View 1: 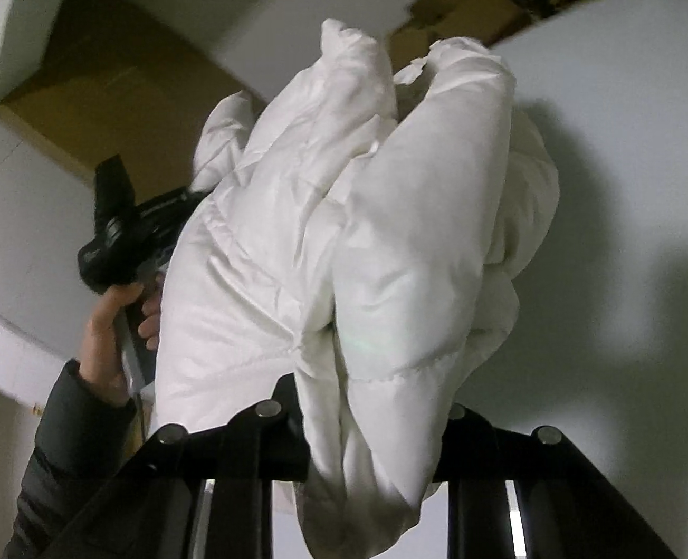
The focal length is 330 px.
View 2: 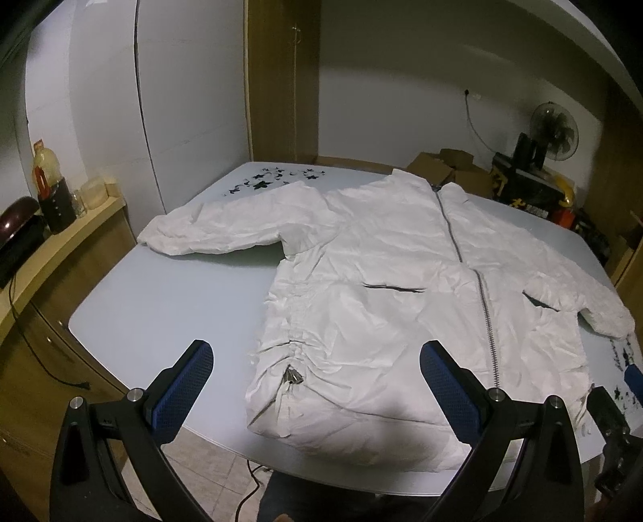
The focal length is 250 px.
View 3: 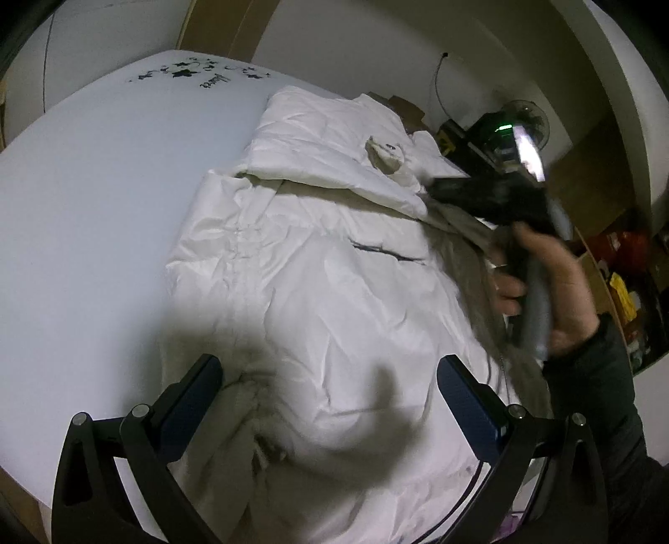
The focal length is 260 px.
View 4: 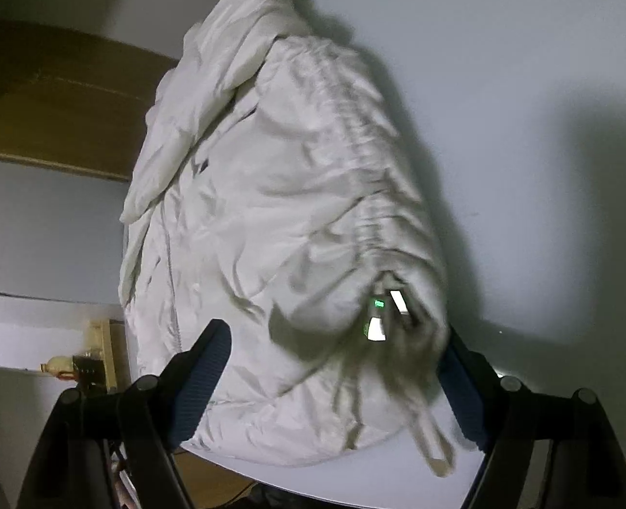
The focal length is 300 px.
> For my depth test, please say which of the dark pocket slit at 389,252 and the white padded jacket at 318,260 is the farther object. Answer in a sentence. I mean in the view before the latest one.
The dark pocket slit lies farther out.
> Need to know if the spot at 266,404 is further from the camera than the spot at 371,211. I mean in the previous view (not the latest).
no
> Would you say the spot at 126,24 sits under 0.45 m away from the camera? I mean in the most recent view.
no
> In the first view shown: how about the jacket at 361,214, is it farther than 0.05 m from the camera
yes
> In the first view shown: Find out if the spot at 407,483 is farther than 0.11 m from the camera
no
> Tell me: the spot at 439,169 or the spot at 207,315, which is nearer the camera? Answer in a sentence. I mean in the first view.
It looks like the spot at 439,169 is nearer.
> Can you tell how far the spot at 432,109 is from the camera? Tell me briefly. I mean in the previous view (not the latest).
Roughly 1.479 m from the viewpoint.
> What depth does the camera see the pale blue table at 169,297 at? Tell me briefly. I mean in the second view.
0.344 m or so.
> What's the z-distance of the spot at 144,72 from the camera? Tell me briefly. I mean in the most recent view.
Roughly 1.284 m from the viewpoint.
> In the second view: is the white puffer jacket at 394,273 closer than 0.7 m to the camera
yes
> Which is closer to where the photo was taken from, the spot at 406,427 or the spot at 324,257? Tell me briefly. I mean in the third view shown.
The spot at 406,427, by the look of it.
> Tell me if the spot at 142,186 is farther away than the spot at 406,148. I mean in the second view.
no
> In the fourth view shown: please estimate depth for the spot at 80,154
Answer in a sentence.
It's roughly 0.866 m from the lens.
